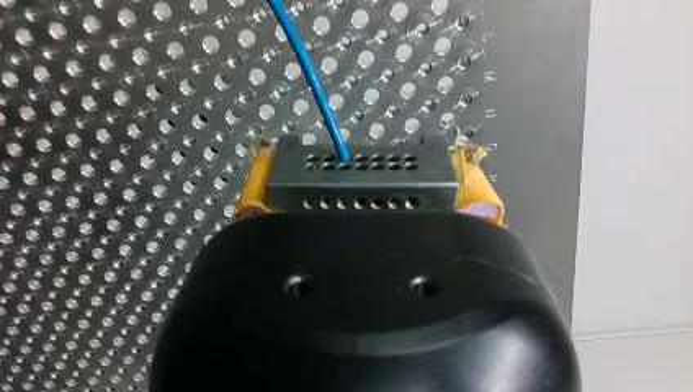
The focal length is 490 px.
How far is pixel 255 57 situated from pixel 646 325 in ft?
4.223

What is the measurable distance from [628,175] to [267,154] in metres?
1.061

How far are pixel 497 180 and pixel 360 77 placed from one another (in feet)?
0.336

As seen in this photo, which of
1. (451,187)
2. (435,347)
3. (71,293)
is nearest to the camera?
(435,347)

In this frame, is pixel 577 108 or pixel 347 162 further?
pixel 577 108

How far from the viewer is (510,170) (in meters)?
0.288

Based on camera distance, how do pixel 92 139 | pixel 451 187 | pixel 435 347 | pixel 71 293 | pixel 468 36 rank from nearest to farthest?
pixel 435 347 → pixel 451 187 → pixel 468 36 → pixel 92 139 → pixel 71 293

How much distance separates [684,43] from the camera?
832 millimetres

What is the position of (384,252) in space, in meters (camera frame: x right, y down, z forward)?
(0.007, 0.009, 0.082)

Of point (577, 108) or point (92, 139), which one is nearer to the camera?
point (577, 108)

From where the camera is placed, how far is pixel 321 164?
12.9 cm

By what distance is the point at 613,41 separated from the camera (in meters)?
0.830

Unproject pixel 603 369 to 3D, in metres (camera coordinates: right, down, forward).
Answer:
(0.593, 0.387, 1.126)

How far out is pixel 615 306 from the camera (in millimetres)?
1184

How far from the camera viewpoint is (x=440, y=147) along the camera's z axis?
133 mm

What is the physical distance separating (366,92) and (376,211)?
0.188 metres

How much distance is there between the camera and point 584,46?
251 mm

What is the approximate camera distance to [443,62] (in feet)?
0.851

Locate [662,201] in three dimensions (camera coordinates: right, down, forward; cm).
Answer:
(67.1, 0.1, 103.9)

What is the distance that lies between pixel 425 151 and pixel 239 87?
0.170m

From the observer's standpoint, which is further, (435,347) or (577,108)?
(577,108)

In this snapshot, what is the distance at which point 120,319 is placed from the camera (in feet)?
1.206

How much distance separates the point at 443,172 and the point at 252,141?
7.30 inches
